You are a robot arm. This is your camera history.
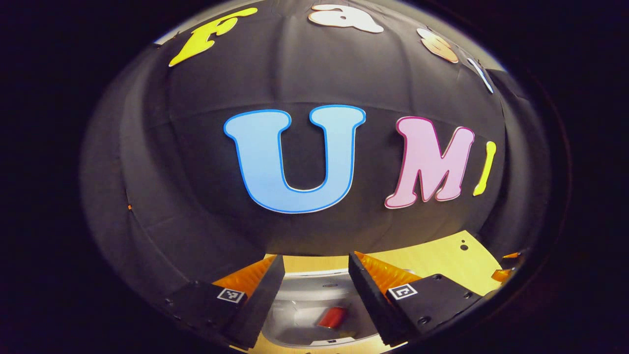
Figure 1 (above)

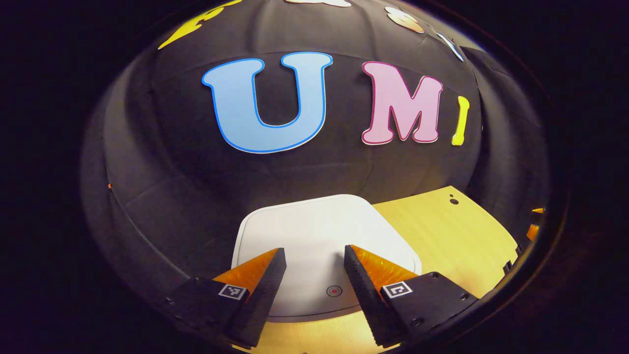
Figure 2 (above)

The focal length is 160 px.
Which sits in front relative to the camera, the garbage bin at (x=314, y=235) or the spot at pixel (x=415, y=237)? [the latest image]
The garbage bin at (x=314, y=235) is the nearer one.
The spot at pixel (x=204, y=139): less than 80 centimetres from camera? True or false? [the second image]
true
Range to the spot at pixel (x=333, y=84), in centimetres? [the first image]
I'd estimate 29.7 centimetres.
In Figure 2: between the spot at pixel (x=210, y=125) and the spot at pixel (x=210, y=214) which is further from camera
That's the spot at pixel (x=210, y=214).
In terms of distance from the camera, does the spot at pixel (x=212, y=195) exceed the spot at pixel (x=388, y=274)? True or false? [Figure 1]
true
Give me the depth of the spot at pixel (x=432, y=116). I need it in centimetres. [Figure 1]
Maybe 32.5 centimetres.
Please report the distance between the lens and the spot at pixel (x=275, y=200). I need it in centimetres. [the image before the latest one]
41.2 centimetres or so.
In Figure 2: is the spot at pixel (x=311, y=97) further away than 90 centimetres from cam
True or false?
false
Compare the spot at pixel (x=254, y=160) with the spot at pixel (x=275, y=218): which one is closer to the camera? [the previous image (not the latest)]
The nearer one is the spot at pixel (x=254, y=160).
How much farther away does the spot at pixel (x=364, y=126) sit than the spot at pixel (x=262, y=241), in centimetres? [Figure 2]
By about 23.8 centimetres.
